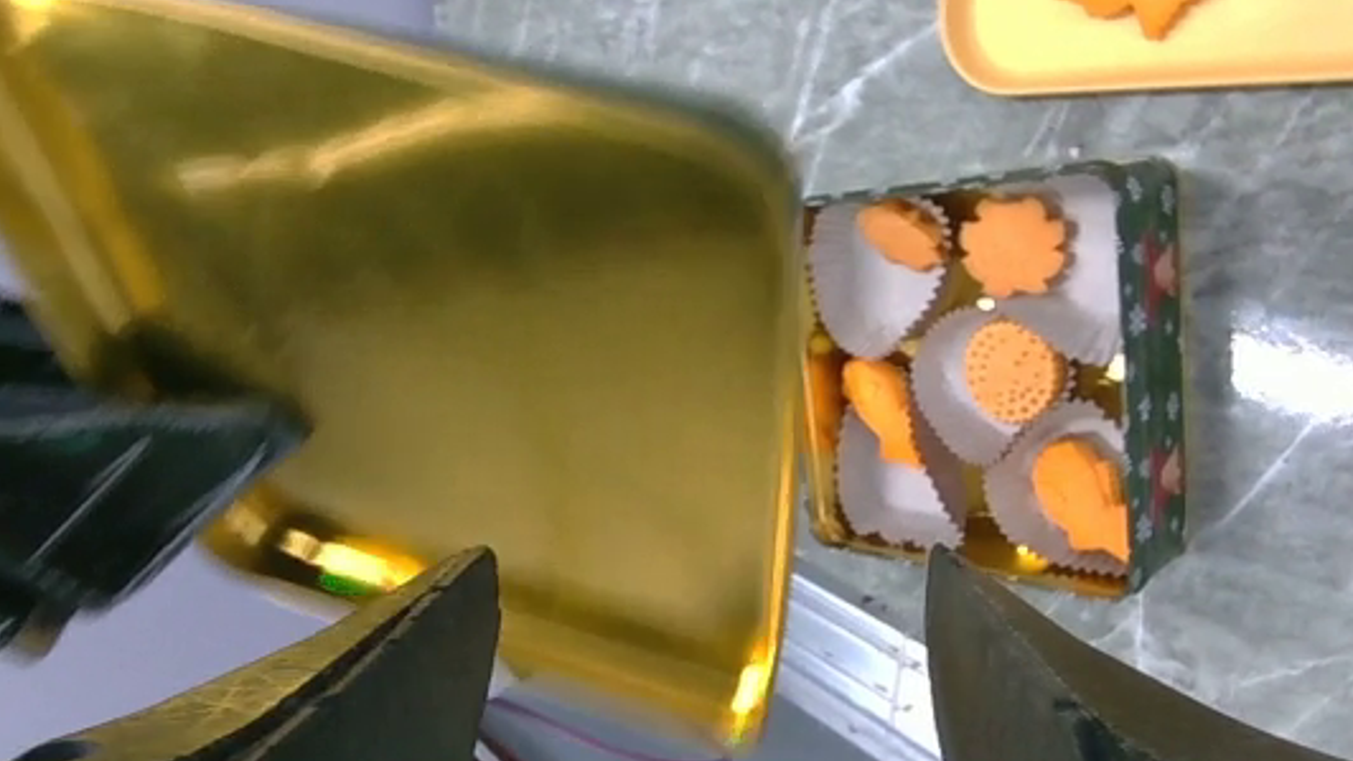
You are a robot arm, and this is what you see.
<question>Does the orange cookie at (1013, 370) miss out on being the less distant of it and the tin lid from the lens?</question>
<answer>yes</answer>
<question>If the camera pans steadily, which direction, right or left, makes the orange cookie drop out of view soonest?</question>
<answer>left</answer>
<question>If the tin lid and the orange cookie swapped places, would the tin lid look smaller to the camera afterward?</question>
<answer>yes</answer>
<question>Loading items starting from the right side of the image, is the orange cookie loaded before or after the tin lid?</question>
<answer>before</answer>
